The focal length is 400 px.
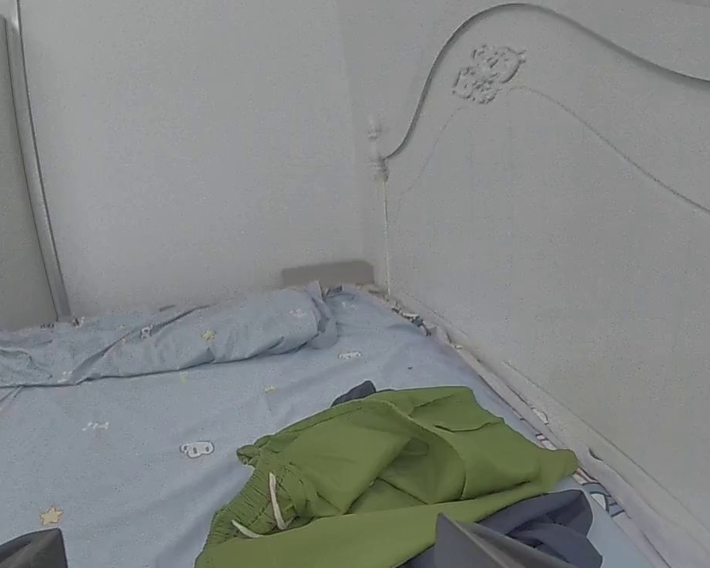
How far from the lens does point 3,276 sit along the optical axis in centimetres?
123.6

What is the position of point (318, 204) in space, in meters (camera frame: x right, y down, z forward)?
(-0.165, -0.378, 1.910)

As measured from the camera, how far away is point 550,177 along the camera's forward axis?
579 millimetres

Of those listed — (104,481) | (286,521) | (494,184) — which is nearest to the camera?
(286,521)

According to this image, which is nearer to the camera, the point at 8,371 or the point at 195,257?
the point at 8,371

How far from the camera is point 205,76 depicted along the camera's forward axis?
1.663m

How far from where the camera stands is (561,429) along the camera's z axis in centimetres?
56.9

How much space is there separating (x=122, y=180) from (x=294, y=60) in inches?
38.72

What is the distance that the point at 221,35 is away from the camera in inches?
64.56

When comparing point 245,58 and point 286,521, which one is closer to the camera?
point 286,521

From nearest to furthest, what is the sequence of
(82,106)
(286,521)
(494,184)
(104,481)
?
(286,521), (104,481), (494,184), (82,106)

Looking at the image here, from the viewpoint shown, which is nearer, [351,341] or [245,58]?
[351,341]

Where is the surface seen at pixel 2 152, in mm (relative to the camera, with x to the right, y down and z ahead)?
(-1513, -658, 1303)

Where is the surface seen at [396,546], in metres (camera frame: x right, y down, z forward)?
(0.050, 0.234, 0.325)

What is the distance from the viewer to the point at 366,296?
1313mm

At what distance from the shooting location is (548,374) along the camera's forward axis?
0.618 metres

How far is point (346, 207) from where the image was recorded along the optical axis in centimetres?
194.8

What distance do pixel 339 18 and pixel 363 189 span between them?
816 mm

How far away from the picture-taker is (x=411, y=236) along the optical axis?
3.806 feet

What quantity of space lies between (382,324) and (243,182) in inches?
43.78

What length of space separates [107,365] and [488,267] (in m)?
0.855

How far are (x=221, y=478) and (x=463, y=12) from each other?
0.894 metres

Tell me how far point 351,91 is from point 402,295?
1042 mm
